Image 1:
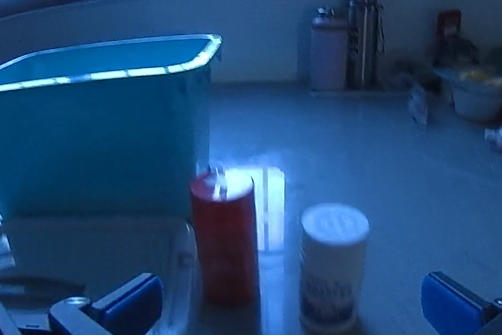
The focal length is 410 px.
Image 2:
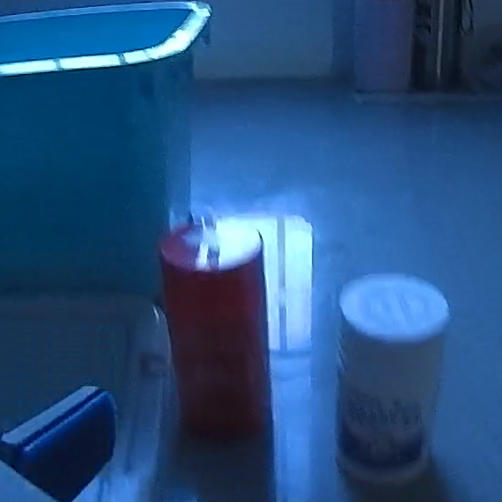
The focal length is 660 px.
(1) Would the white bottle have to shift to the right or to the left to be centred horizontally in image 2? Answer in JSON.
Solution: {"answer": "left"}
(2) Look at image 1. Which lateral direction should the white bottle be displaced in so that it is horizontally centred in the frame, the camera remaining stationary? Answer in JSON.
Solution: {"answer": "left"}
